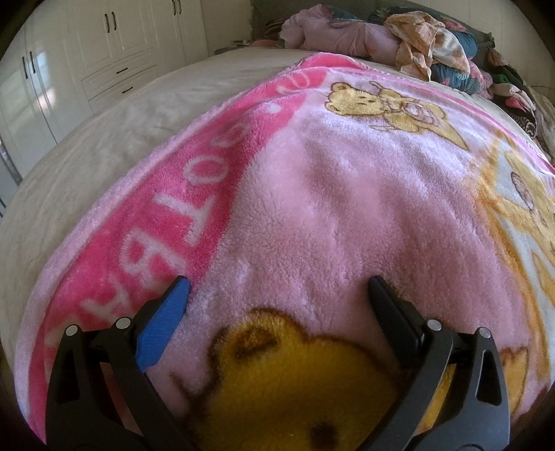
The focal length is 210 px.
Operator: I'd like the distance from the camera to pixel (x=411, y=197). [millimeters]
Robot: 121 millimeters
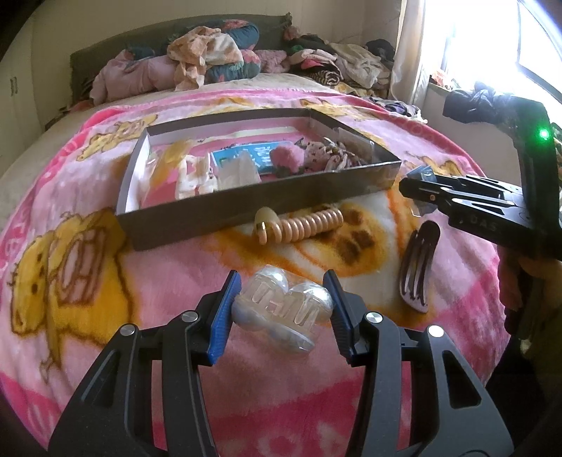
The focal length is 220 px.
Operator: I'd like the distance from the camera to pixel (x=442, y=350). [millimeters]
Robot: 50 millimeters
